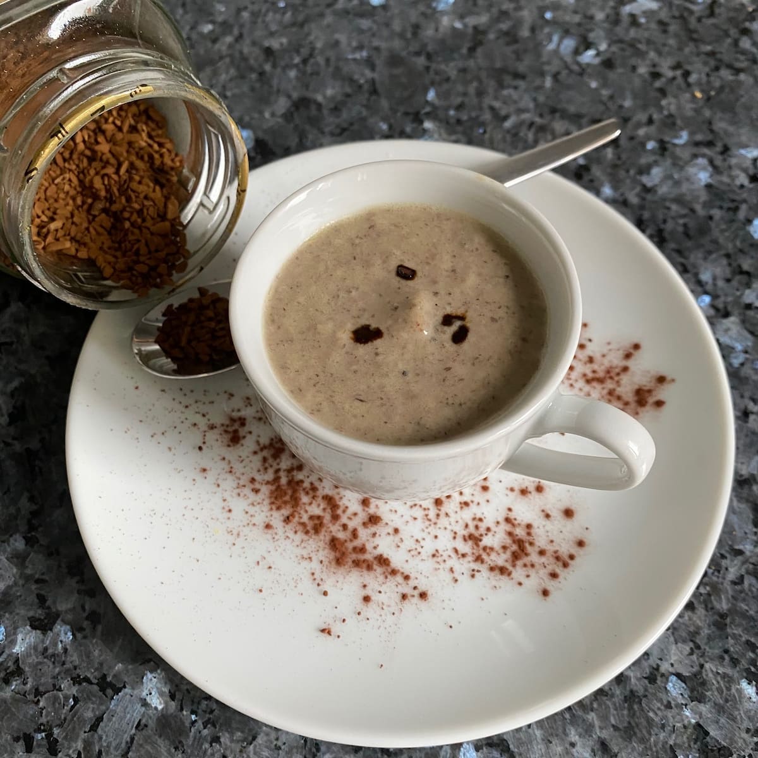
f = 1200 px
The real width of the white coffee cup at (503,424) is roughly 0.080 meters.
At its longest, the metal spoon at (496,171) measures roughly 0.153 meters.
The estimated distance from the white saucer at (462,623) to the white coffee cup at (503,424) is 0.054 meters.
